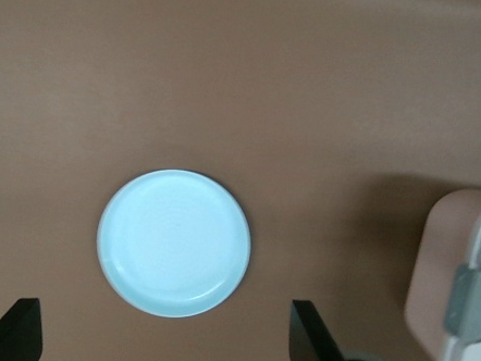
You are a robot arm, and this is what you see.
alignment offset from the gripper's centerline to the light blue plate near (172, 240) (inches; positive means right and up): -0.6, -2.6
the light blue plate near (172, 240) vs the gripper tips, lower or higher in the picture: higher
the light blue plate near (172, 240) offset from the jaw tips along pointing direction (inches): 14.4
